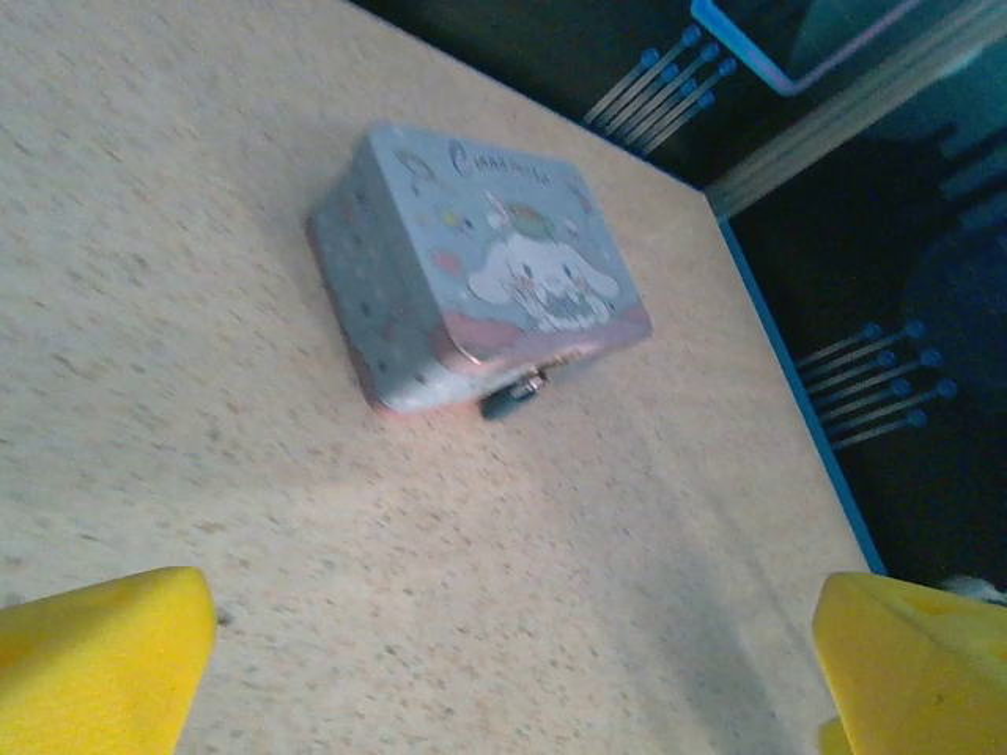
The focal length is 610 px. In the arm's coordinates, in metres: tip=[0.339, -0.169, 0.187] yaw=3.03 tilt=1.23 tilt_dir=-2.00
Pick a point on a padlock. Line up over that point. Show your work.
Padlock: at (512, 398)
Where the gripper would land: (164, 713)
Offset right in the image ≈ 0.126 m
Offset up in the image ≈ 0.168 m
Image right, in the arm's axes = (cos(yaw), sin(yaw)) = (cos(3.03), sin(3.03)) = (-0.994, 0.111)
Image up, in the arm's axes = (-sin(yaw), cos(yaw)) = (-0.111, -0.994)
Move = offset right × image right + offset up × image up = 0.126 × (-0.994, 0.111) + 0.168 × (-0.111, -0.994) = (-0.144, -0.153) m
Target = tip + move = (0.339, -0.169) + (-0.144, -0.153) = (0.195, -0.322) m
Distance to move = √((-0.144)² + (-0.153)²) = 0.210 m
Lined up to begin with (within 0.02 m)? 0.210 ≥ 0.02, so no
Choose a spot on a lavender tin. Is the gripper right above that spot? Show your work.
Lavender tin: at (474, 268)
Where the gripper would land: (164, 713)
Offset right in the image ≈ 0.058 m
Offset up in the image ≈ 0.188 m
Image right, in the arm's axes = (cos(yaw), sin(yaw)) = (cos(3.03), sin(3.03)) = (-0.994, 0.111)
Image up, in the arm's axes = (-sin(yaw), cos(yaw)) = (-0.111, -0.994)
Move = offset right × image right + offset up × image up = 0.058 × (-0.994, 0.111) + 0.188 × (-0.111, -0.994) = (-0.079, -0.180) m
Target = tip + move = (0.339, -0.169) + (-0.079, -0.180) = (0.260, -0.349) m
Distance to move = √((-0.079)² + (-0.180)²) = 0.197 m
Lined up (within 0.02 m)? 0.197 ≥ 0.02, so no
